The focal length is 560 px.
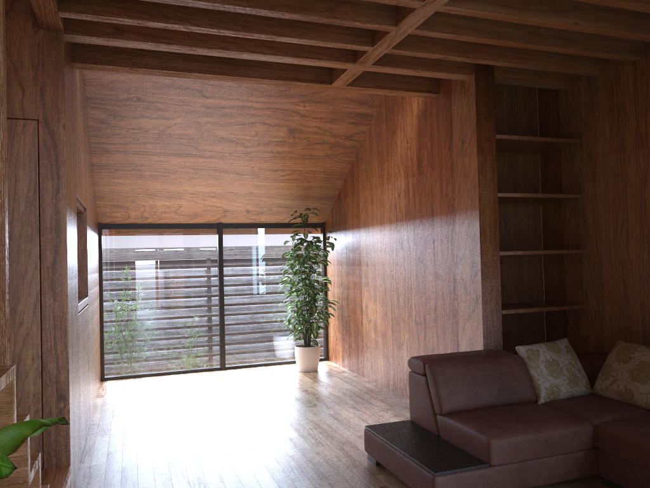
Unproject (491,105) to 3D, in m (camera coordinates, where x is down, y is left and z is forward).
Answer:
(-0.91, -1.02, 3.63)

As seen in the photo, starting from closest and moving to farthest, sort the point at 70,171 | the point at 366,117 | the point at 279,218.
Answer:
the point at 70,171
the point at 366,117
the point at 279,218

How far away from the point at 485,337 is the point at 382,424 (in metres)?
0.89

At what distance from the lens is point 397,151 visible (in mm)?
4655

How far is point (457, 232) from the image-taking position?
12.5ft

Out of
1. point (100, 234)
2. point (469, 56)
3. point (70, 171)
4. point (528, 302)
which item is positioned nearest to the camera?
point (70, 171)

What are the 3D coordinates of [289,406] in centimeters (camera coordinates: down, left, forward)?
(124, 35, 438)

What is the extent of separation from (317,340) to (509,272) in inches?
110

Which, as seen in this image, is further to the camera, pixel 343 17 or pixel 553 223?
pixel 553 223

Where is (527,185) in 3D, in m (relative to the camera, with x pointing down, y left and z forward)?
(-0.46, -1.45, 4.22)

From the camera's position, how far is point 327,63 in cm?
333

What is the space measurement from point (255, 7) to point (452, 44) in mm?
1250

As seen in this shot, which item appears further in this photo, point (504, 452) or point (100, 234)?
point (100, 234)

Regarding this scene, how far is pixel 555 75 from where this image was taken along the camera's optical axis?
384 cm

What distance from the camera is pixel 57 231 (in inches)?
108

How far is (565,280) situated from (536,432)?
5.46 ft

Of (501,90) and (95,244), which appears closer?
(501,90)

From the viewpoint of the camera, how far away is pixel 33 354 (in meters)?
2.69

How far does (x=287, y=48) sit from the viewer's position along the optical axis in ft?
10.5

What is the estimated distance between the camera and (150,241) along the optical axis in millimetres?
5765

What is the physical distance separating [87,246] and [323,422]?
2133 millimetres

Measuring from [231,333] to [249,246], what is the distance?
0.96 m

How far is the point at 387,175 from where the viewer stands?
4834 millimetres
